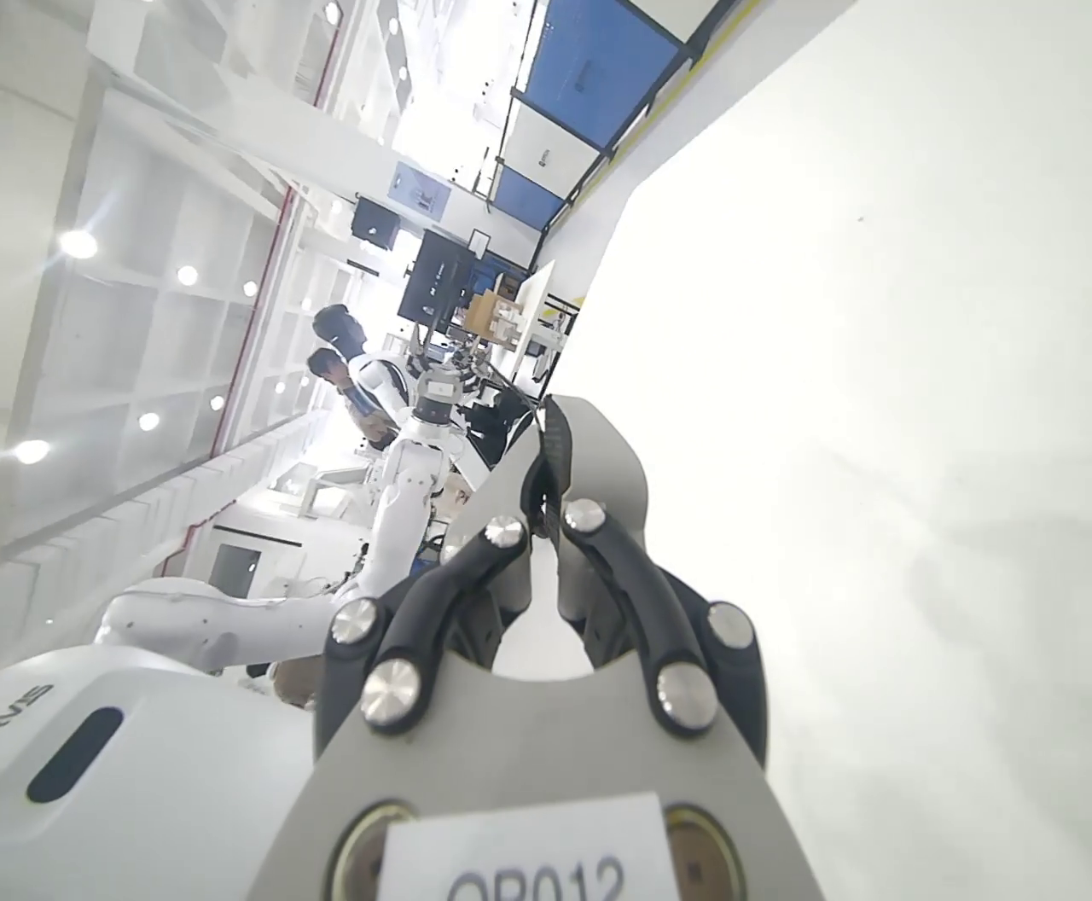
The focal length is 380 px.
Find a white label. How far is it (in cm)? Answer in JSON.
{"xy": [604, 849], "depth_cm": 4.3}
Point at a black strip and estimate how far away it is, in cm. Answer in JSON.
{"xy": [214, 526], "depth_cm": 446.0}
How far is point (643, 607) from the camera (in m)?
0.068
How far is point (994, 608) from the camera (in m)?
0.140
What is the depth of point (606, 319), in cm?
62.6
